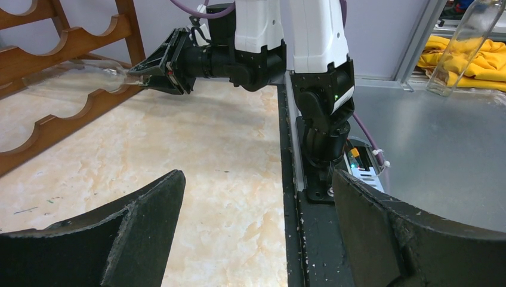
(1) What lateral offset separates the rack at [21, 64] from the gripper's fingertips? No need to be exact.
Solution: 32 centimeters left
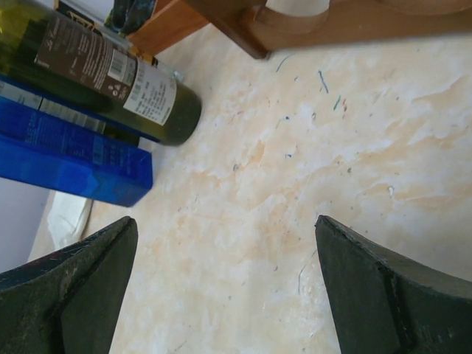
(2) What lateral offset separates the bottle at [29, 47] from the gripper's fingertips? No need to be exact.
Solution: 16 centimeters left
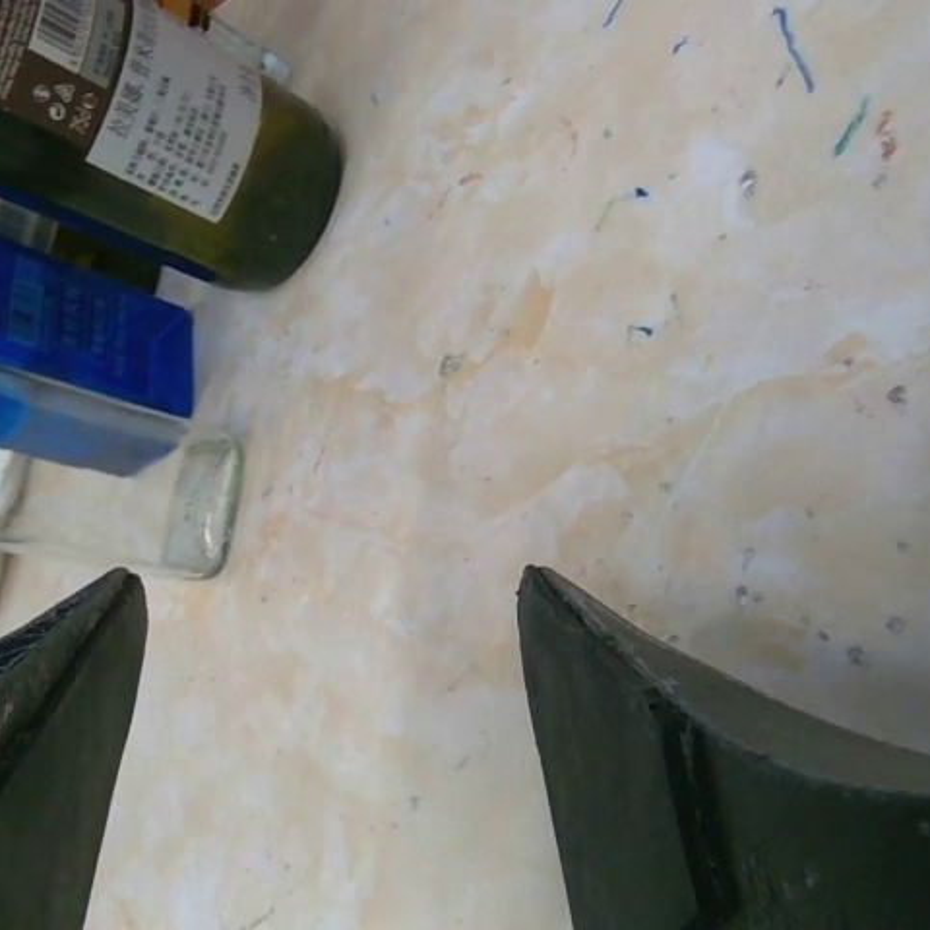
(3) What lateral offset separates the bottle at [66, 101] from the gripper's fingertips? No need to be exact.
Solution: 8 centimeters left
